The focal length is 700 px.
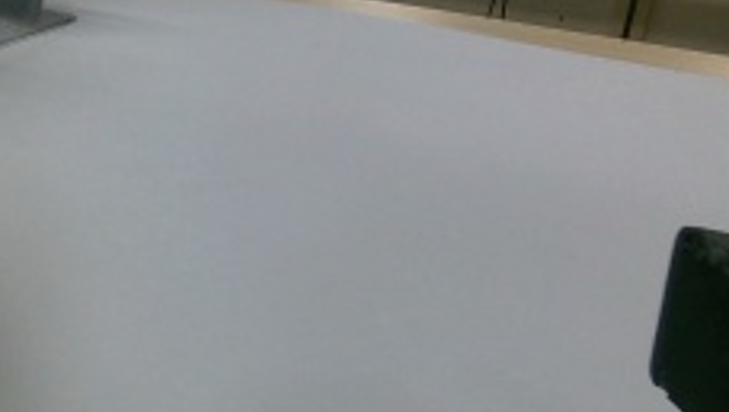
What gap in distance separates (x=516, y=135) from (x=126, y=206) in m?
0.185

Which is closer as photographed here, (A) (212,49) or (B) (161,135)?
(B) (161,135)

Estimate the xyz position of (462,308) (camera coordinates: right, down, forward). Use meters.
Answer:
(0.030, 0.033, 0.233)

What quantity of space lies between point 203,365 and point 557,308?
11.6cm

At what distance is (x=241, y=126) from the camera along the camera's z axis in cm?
33.7

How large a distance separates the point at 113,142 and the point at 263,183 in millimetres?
83

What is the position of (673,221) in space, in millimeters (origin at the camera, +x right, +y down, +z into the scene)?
(115, 6, 285)

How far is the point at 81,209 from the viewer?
10.48 inches

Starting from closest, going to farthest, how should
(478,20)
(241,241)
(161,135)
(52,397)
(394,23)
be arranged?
(52,397), (241,241), (161,135), (394,23), (478,20)

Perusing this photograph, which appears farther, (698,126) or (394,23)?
(394,23)

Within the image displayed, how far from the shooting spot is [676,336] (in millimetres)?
98

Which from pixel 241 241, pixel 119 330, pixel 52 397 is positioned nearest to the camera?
pixel 52 397

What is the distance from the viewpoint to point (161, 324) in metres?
0.214

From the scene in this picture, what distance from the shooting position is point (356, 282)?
0.240 m

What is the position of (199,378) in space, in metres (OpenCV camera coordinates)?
(-0.048, 0.050, 0.197)

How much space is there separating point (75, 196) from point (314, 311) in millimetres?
122

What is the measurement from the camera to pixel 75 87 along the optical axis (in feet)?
1.208

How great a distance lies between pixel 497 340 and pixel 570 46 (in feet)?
1.110

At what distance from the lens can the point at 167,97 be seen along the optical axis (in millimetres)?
363

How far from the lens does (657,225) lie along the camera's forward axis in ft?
0.928

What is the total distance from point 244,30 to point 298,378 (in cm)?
31.7

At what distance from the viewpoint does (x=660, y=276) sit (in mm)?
255
